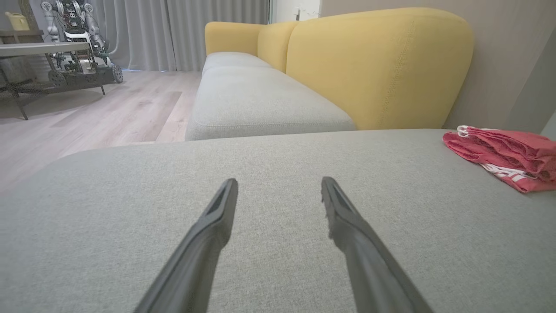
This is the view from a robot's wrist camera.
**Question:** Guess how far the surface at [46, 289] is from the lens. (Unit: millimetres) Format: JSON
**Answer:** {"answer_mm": 168}

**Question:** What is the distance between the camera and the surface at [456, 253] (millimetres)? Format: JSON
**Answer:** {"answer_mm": 222}

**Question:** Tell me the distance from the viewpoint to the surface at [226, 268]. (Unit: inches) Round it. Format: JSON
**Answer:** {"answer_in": 8}

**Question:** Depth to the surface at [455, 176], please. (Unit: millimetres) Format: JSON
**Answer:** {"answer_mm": 345}

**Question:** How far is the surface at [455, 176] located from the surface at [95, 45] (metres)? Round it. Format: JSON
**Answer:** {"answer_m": 3.00}

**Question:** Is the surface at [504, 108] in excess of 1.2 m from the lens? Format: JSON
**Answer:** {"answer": false}

